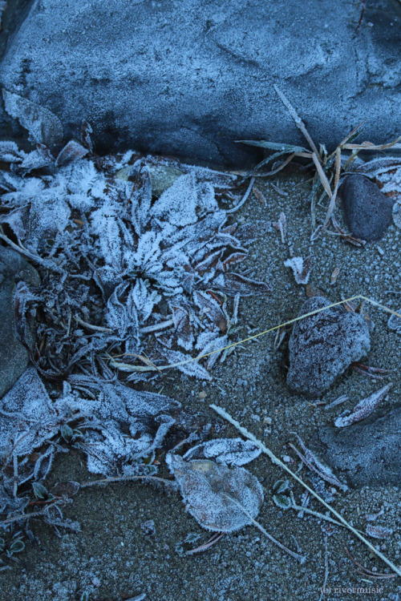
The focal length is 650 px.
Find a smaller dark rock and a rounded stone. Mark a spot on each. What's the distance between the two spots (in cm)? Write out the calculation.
Smaller dark rock: pixel (325, 346), depth: about 33.7 cm
Rounded stone: pixel (365, 207), depth: about 36.7 cm
Offset across the image: about 8.1 cm
Depth offset = 36.7 - 33.7 = 3.0 cm
Distance = sqrt(offset across the image^2 + depth offset^2) = sqrt(8.1^2 + 3.0^2) = 8.6 cm
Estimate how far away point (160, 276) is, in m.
0.37
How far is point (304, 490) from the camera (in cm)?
32.8
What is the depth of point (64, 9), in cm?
37.2
